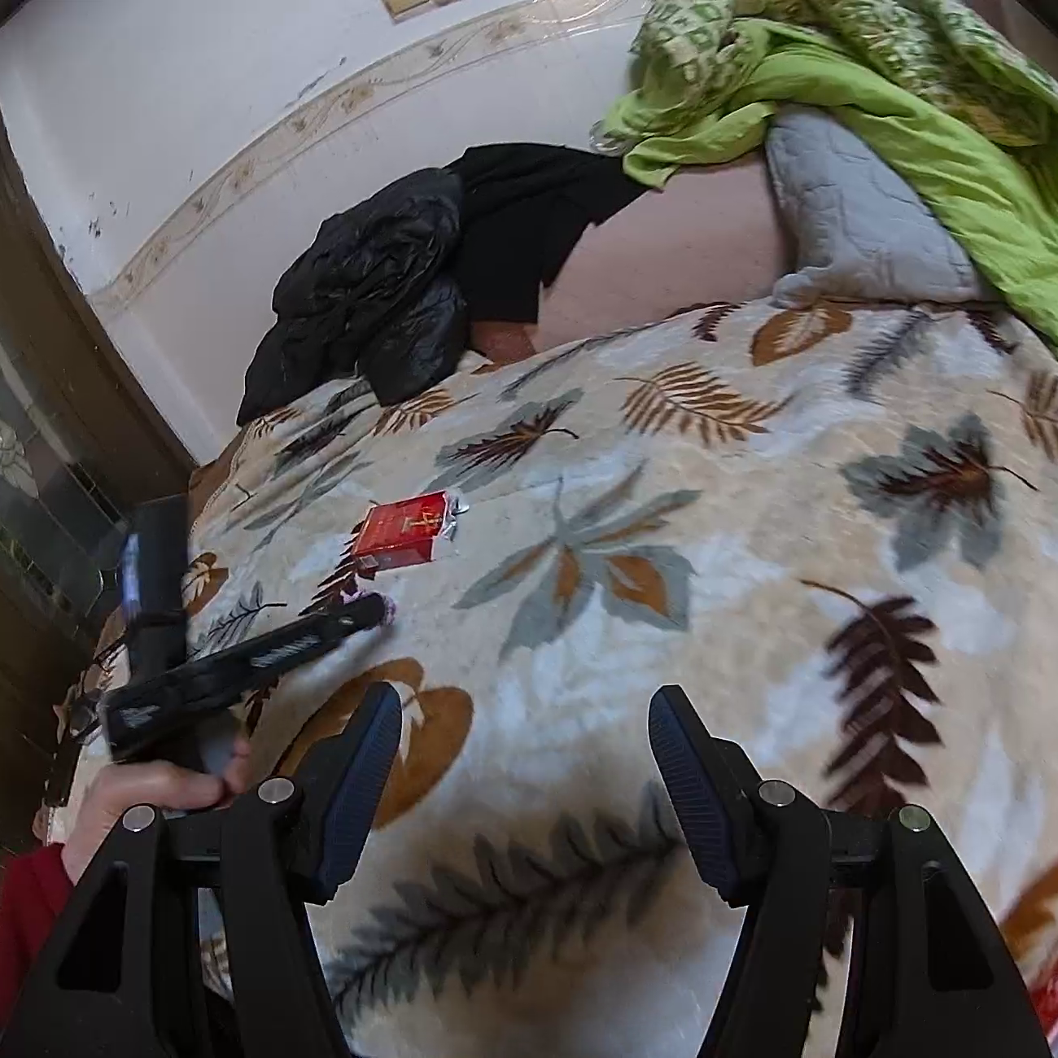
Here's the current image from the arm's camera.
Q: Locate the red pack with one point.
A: 403,531
